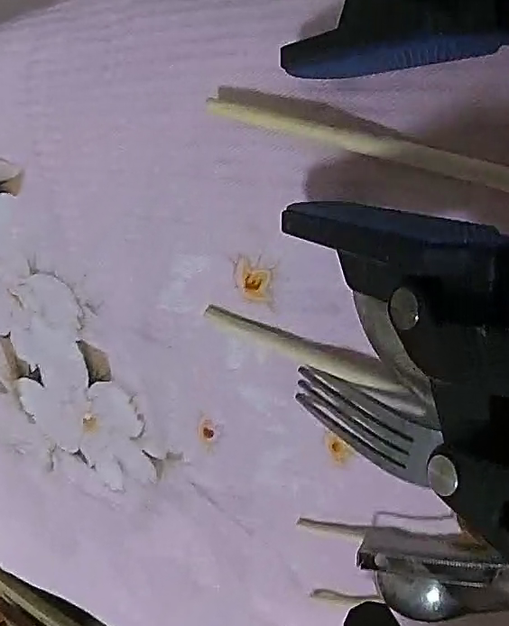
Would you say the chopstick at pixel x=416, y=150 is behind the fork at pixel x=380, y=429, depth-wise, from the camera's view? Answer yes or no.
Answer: no
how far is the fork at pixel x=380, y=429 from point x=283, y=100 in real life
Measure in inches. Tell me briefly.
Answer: 4 inches
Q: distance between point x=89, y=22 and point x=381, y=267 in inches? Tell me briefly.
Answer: Close to 5 inches.
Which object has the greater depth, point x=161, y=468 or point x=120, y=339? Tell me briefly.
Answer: My answer is point x=161, y=468.
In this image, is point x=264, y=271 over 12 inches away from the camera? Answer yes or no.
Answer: no
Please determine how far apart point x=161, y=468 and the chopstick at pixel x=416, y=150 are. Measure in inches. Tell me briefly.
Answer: I get 7 inches.
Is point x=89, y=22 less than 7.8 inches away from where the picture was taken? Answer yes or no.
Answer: yes
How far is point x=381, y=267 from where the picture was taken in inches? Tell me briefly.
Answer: Roughly 4 inches from the viewpoint.
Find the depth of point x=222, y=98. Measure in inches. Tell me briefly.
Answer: Roughly 5 inches from the viewpoint.
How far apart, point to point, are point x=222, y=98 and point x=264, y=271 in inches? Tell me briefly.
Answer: Roughly 2 inches in a straight line.
